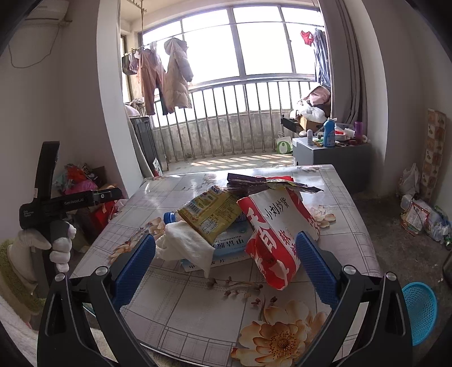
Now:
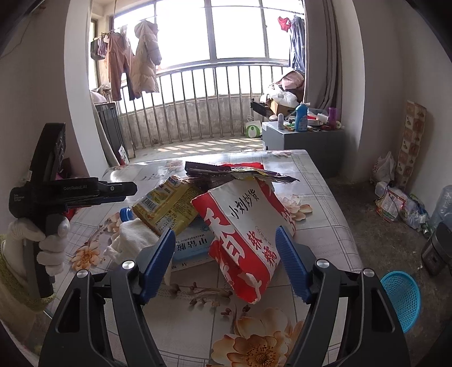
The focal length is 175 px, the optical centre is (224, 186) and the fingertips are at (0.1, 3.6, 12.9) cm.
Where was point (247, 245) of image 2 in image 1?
[279, 240]
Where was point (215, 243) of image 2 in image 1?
[251, 241]
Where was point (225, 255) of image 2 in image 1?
[260, 247]
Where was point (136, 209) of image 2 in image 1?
[182, 212]
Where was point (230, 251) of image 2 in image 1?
[265, 241]
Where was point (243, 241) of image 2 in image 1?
[275, 236]
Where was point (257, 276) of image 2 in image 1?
[286, 264]
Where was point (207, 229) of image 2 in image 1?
[244, 231]
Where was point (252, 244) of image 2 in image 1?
[283, 240]
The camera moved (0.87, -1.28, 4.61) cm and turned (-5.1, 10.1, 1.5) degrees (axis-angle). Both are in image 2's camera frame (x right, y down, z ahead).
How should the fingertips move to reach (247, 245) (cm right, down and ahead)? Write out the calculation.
Same point in image 1: (279, 240)
Lens distortion: small
With the camera's turn undone = (279, 240) rotated by (5.1, -10.1, -1.5) degrees = (247, 221)
Disparity in y = 221 − 245 = -24 px
Pixels from centre = 221 − 186 = 35 px
Depth = (focal length × move down − pixels from centre × move ahead) / disparity = (175 × (-1.28) − 35 × 4.61) / (-24) = (-224 − 161.35) / (-24) = -385.35 / (-24) = 16.1 cm
Right of the camera ≈ 2.3 cm
Down from the camera ≈ 5.6 cm
From the fingertips = (right, down, depth) − fingertips = (2.3, 5.6, 16.1) − (0.1, 3.6, 12.9) = (2.2, 2.0, 3.2) cm
Would closing now pinch that exact spot? no
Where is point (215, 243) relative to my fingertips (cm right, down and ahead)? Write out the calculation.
Same point in image 1: (251, 241)
Lens distortion: small
With the camera's turn undone = (251, 241) rotated by (5.1, -10.1, -1.5) degrees = (221, 223)
Disparity in y = 223 − 243 = -20 px
Pixels from centre = 223 − 186 = 37 px
Depth = (focal length × move down − pixels from centre × move ahead) / disparity = (175 × (-1.28) − 37 × 4.61) / (-20) = (-224 − 170.57) / (-20) = -394.57 / (-20) = 19.7 cm
Right of the camera ≈ -1.0 cm
Down from the camera ≈ 6.7 cm
From the fingertips = (right, down, depth) − fingertips = (-1.0, 6.7, 19.7) − (0.1, 3.6, 12.9) = (-1.1, 3.1, 6.8) cm
Would closing now pinch that exact spot? no
